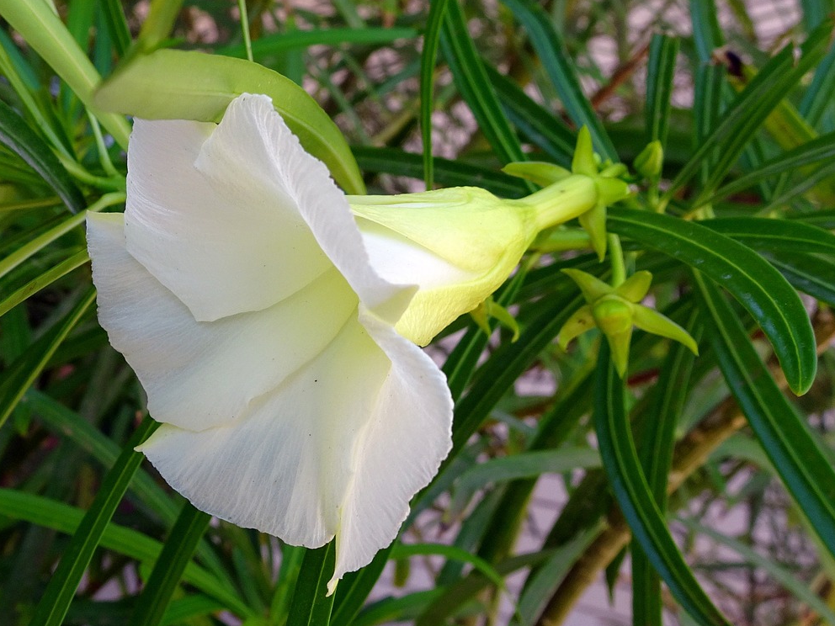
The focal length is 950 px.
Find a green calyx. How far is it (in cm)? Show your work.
Pixel: (619, 315)
Opposite edges: (562, 270), (694, 340)
Size in pixels = sqrt((694 - 562)^2 + (340 - 270)^2) = 149 px
True size ≈ 1.7 cm
Depth = focal length * true size / size in pixels = 950 * 1.7 / 149 = 10.8 cm
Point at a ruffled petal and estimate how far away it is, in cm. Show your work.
Pixel: (321, 447)
Opposite edges: (188, 499), (449, 400)
Size in pixels = sqrt((449 - 188)^2 + (499 - 400)^2) = 279 px
True size ≈ 2.6 cm
Depth = focal length * true size / size in pixels = 950 * 2.6 / 279 = 8.9 cm
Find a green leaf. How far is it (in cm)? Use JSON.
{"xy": [647, 507], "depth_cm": 13.3}
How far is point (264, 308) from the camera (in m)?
0.09
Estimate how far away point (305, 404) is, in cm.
9.0
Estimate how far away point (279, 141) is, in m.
0.08
